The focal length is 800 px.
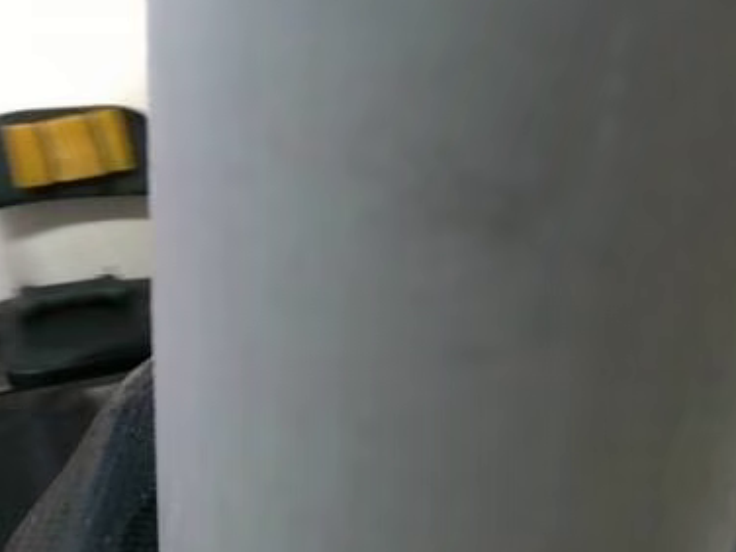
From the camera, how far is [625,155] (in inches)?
2.12

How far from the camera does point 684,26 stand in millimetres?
52

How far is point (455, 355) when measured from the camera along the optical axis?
0.06 m

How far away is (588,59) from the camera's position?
0.05 meters

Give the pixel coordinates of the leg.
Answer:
(478, 253)

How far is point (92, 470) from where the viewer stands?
0.06 m

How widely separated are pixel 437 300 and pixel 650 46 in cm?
2.1

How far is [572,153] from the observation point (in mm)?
53

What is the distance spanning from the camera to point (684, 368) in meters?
0.06

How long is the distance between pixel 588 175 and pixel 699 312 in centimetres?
1.3

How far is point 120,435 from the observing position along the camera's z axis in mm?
65

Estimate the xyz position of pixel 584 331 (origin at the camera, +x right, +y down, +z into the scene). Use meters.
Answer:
(0.015, 0.004, 0.057)

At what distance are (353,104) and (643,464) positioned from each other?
34mm

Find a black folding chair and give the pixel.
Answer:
(71, 337)

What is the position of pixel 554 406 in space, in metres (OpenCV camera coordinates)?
(0.013, 0.009, 0.058)
